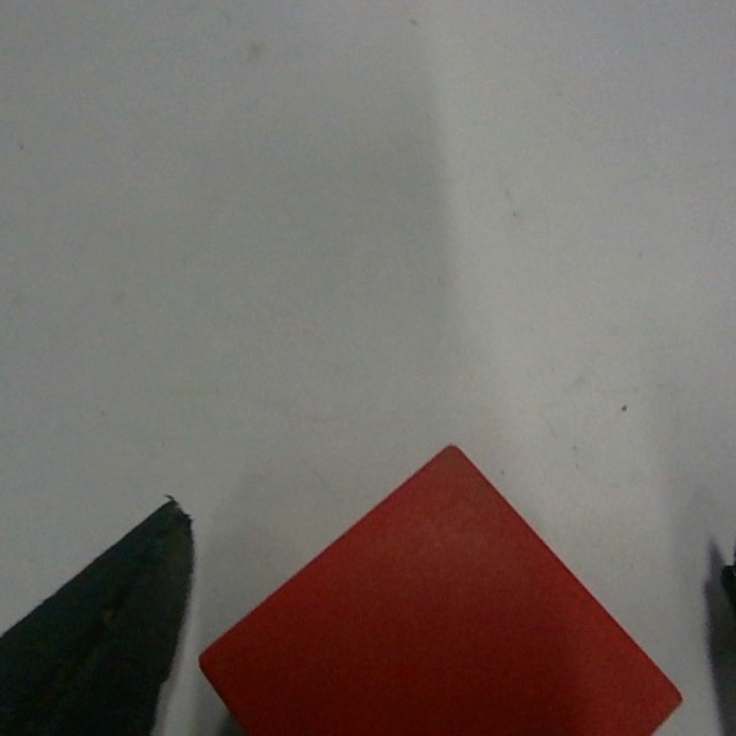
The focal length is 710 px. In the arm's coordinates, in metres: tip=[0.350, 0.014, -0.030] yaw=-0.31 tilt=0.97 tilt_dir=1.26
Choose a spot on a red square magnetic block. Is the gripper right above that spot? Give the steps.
Red square magnetic block: pixel (438, 647)
Where the gripper would land: (457, 530)
Error right in the image ≈ -0.004 m
Error up in the image ≈ -0.017 m
Image right, in the arm's axes = (cos(yaw), sin(yaw)) = (cos(-0.31), sin(-0.31)) = (0.952, -0.305)
Image up, in the arm's axes = (-sin(yaw), cos(yaw)) = (0.305, 0.952)
Move = error right × image right + error up × image up = -0.004 × (0.952, -0.305) + (-0.017) × (0.305, 0.952) = (-0.009, -0.015) m
Goal = tip + move = (0.350, 0.014) + (-0.009, -0.015) = (0.341, -0.001) m
Distance to move = √((-0.009)² + (-0.015)²) = 0.017 m
Lined up (within 0.02 m)? 0.017 < 0.02, so yes
